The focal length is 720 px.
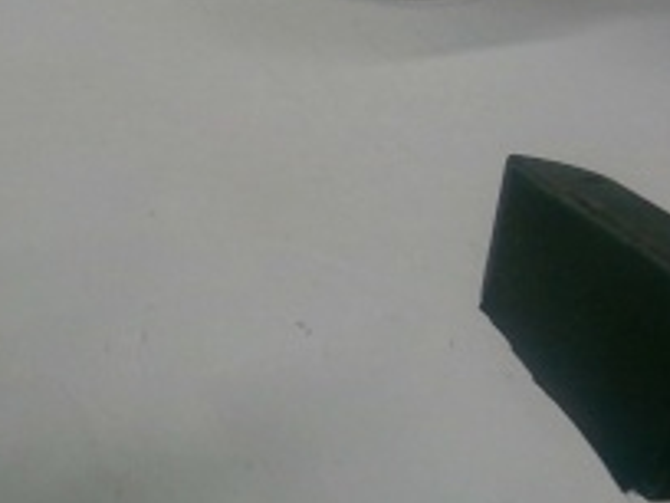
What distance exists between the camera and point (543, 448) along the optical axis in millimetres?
192

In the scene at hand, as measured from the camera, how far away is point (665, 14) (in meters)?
0.443

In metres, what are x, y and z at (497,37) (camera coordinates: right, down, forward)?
(0.075, -0.102, 0.358)

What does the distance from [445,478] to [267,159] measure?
0.115 metres

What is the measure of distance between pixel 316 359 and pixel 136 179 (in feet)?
0.258

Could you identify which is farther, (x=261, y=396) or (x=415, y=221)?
(x=415, y=221)

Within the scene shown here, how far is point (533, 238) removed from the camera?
103 mm

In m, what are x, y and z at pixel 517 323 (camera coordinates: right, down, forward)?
(0.025, 0.010, 0.107)

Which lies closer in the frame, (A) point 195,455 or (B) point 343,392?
(A) point 195,455

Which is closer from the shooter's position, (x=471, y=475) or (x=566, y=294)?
(x=566, y=294)

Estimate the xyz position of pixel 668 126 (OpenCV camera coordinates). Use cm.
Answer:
(14.1, -5.4, 34.2)

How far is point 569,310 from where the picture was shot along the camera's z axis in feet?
0.320

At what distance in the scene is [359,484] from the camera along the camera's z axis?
0.166m

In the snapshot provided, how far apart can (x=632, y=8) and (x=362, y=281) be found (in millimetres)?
310

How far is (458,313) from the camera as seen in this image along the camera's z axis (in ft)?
0.708

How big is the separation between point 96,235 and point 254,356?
0.183 ft

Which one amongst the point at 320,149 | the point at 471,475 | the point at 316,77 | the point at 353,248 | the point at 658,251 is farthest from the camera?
the point at 316,77

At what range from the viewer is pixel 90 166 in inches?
8.22

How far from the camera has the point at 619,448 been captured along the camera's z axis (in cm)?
9.1

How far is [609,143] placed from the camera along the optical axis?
12.46 inches

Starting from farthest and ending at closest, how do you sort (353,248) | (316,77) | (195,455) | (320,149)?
1. (316,77)
2. (320,149)
3. (353,248)
4. (195,455)

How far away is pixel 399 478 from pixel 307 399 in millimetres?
27

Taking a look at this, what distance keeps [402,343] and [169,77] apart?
0.426 ft
